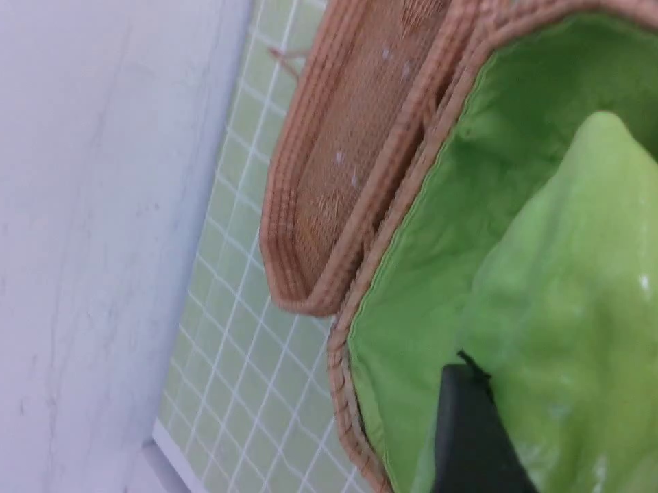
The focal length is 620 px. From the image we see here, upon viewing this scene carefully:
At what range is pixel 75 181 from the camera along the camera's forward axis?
53.7 cm

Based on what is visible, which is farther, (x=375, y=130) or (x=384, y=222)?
(x=375, y=130)

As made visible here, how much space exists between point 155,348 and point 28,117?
312 millimetres

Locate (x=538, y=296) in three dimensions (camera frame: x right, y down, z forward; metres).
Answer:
(0.035, 0.008, 0.103)

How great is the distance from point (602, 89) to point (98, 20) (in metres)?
0.393

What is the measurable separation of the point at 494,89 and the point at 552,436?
6.84 inches

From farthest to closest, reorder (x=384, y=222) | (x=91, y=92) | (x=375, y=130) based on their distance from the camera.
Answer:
(x=91, y=92) → (x=375, y=130) → (x=384, y=222)

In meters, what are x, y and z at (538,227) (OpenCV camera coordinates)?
(0.037, -0.003, 0.110)

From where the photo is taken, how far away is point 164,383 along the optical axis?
0.695m

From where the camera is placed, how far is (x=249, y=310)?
0.573m

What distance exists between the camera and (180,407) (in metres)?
0.673

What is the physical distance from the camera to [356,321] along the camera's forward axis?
0.305 metres

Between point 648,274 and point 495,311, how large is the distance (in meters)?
0.026

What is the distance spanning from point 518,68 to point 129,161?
0.408 meters

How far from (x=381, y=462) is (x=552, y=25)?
215 millimetres

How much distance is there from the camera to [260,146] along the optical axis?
554 millimetres

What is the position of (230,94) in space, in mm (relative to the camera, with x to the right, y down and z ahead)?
(-91, -141, 580)

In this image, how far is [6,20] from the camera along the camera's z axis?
0.440 meters

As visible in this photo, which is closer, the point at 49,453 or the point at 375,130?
the point at 375,130

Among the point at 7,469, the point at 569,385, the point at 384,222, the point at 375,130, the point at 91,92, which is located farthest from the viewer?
the point at 7,469

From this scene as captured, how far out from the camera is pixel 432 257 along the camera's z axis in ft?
1.022

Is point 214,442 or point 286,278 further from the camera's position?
point 214,442

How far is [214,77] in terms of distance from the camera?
1.837ft
